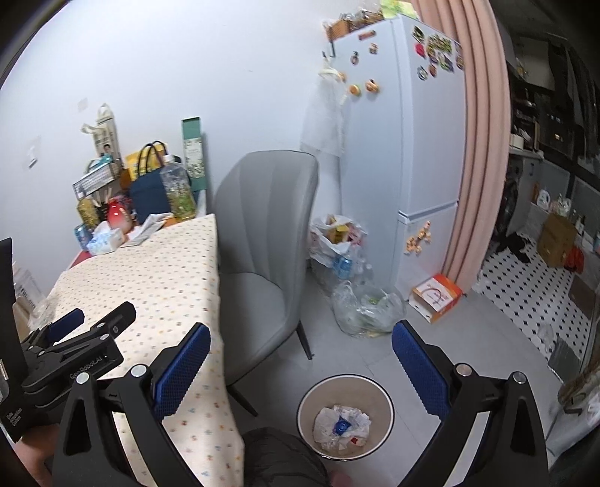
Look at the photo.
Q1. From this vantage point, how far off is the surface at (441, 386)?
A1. Maybe 0.060 m.

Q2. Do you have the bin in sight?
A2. Yes.

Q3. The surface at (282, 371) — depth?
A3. That's 0.979 m.

